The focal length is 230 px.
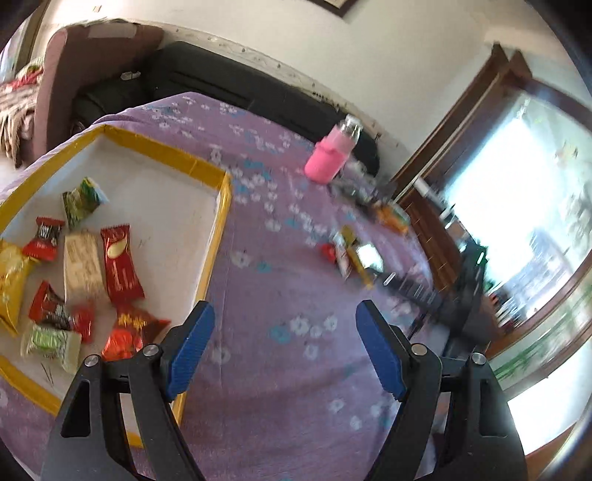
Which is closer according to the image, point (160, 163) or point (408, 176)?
point (160, 163)

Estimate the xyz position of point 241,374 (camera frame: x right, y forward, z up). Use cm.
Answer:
(-3.9, 17.8, -11.8)

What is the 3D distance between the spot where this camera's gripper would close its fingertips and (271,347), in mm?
110

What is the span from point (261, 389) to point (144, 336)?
0.11 metres

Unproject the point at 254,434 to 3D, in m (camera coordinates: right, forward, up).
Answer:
(-0.025, 0.141, -0.161)

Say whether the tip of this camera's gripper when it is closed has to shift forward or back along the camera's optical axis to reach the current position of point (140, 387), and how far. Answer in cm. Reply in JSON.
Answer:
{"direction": "back", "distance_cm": 8.1}

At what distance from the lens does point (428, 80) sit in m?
1.24

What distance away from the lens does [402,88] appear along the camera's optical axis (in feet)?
4.40

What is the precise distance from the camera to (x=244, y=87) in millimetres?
1234

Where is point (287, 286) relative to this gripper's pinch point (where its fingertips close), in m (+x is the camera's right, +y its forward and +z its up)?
(0.004, 0.153, -0.019)

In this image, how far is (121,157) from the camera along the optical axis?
247mm

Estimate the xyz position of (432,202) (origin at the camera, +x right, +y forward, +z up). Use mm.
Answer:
(958, 1241, 265)

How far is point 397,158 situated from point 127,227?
209.2 cm

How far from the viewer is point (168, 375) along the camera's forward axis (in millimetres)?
60

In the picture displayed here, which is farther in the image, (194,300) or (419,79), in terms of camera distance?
(419,79)

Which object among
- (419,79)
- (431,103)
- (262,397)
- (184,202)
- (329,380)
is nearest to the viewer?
(262,397)

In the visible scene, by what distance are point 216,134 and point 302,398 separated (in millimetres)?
512

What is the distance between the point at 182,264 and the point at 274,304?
0.11 meters

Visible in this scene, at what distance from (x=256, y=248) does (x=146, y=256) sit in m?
0.14

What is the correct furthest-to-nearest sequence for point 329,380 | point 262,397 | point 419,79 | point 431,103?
point 431,103
point 419,79
point 329,380
point 262,397

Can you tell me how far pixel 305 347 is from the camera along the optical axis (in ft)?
0.77

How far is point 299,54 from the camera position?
4.059ft

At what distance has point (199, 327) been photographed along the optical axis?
0.296ft

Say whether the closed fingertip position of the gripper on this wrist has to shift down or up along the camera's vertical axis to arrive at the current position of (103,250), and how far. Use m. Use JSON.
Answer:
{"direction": "up", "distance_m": 0.028}

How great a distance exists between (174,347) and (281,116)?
5.142ft

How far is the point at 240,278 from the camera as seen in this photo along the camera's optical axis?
0.826ft

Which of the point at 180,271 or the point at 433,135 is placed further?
the point at 433,135
